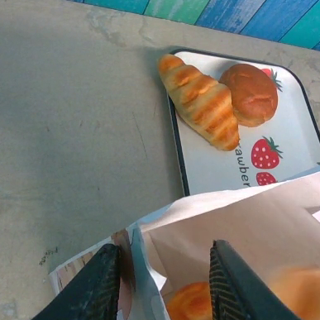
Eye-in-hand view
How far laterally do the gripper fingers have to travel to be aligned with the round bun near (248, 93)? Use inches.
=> 4.5 in to the right
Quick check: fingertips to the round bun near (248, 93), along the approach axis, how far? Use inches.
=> 14.2 in
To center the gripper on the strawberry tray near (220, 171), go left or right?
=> Right
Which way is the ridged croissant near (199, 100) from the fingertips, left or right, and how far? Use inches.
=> 1.7 in to the right
